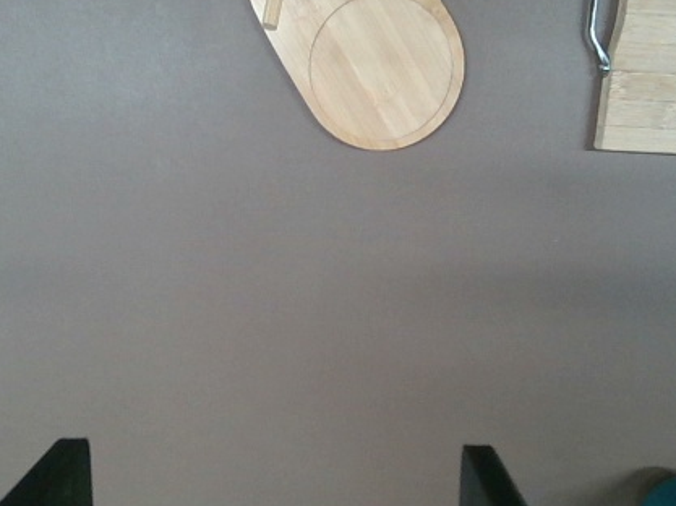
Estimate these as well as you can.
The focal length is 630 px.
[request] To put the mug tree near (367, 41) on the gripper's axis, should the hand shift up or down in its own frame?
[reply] up
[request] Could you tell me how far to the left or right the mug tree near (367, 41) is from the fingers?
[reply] 5.2 cm to the right
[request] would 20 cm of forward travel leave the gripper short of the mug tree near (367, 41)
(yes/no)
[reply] yes
